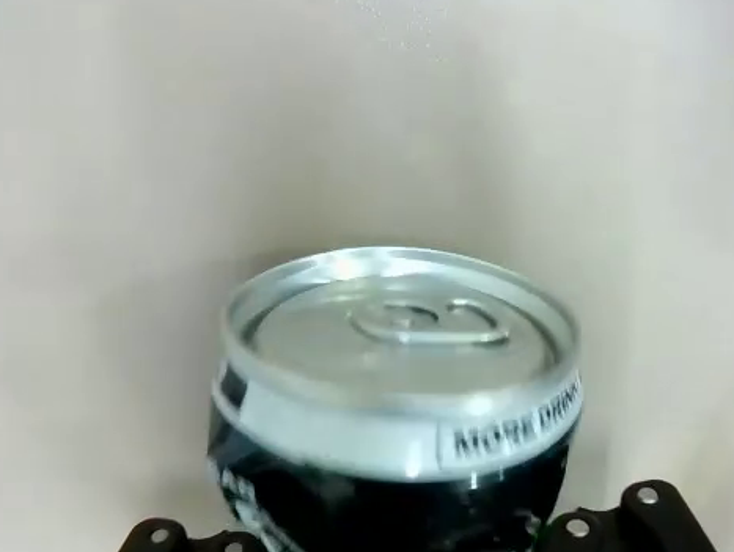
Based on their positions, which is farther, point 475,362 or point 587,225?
point 587,225

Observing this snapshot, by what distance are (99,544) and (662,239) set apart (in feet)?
0.611

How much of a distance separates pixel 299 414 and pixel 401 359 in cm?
2.0

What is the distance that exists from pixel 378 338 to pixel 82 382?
0.278 feet

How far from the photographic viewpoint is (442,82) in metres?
0.115

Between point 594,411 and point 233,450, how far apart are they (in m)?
0.096

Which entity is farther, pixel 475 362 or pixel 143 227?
pixel 143 227

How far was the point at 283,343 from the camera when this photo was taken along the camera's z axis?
10.3 cm

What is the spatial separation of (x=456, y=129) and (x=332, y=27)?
0.111ft

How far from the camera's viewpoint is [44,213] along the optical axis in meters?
0.121

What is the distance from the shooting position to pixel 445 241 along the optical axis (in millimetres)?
126

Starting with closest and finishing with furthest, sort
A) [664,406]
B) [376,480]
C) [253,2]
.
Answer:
[376,480], [253,2], [664,406]

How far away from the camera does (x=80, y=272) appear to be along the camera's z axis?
4.96 inches

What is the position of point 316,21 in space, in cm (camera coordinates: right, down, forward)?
(-1.1, -5.3, 11.0)

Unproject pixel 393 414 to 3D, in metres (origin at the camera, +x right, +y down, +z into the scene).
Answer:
(0.004, 0.022, 0.088)

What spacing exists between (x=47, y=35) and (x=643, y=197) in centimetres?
14.3

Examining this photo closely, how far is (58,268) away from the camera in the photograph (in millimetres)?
126

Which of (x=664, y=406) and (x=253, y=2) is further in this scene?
(x=664, y=406)

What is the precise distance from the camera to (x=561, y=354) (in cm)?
10.4

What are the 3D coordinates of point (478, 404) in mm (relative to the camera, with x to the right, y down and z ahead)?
(18, 21, 90)

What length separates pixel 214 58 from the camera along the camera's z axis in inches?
4.42

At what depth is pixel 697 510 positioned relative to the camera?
0.155 m

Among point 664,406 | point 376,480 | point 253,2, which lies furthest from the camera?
point 664,406
